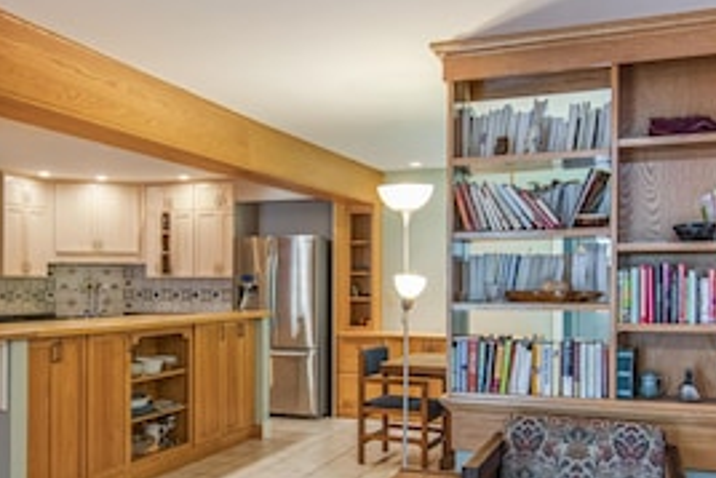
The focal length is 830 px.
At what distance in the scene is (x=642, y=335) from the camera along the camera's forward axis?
3.84m

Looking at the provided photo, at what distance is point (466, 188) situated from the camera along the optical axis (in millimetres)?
3938

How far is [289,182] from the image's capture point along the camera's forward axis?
6.03 m

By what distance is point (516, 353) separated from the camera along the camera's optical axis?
3.81 m

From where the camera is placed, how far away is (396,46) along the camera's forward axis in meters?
3.84

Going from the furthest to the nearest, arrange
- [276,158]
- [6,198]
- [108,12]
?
[6,198] → [276,158] → [108,12]

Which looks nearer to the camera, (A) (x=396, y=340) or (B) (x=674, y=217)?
(B) (x=674, y=217)

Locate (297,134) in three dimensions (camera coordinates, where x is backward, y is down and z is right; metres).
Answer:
(-5.95, -0.73, -0.45)

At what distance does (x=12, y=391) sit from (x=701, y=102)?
346 centimetres

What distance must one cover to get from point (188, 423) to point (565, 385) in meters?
3.01

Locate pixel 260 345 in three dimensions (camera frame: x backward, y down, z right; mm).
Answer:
(-6892, 901, -831)

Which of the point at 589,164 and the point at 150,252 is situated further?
the point at 150,252

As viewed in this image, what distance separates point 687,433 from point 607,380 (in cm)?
36

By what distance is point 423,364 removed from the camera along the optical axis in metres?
6.12

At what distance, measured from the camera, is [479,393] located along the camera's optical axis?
3.82 metres

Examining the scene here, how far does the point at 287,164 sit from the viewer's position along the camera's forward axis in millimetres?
5850

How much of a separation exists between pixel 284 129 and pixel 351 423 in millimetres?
3174

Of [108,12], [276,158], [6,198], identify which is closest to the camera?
[108,12]

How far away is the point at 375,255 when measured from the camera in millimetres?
8331

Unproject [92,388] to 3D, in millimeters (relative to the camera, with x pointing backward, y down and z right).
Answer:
(-4660, 874, -1552)

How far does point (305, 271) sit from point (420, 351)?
4.42ft

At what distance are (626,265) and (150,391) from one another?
3354 mm

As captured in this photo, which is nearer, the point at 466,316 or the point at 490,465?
the point at 490,465
